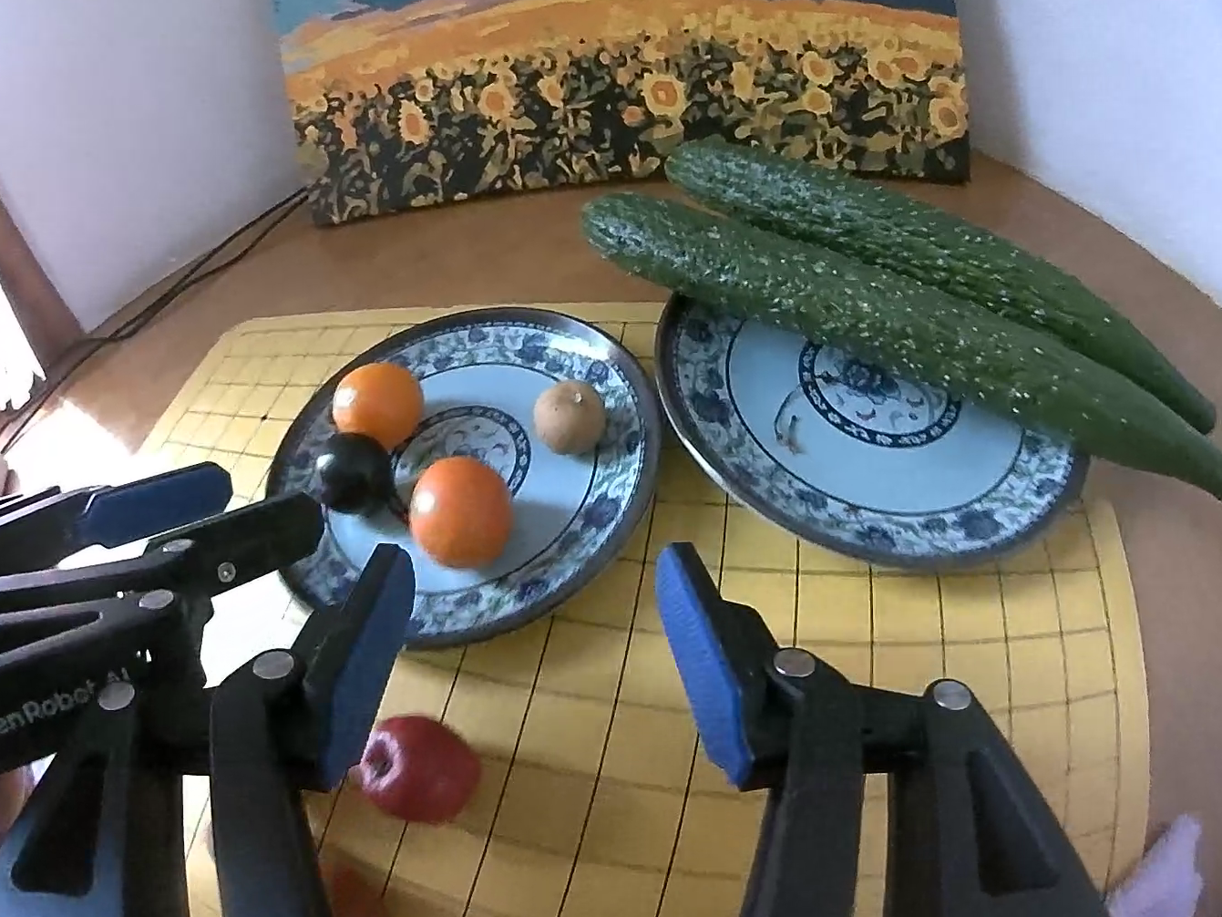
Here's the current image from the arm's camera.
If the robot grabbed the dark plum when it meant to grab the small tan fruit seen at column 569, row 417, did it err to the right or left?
Left.
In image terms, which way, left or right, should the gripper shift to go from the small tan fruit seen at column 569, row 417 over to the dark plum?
Left.
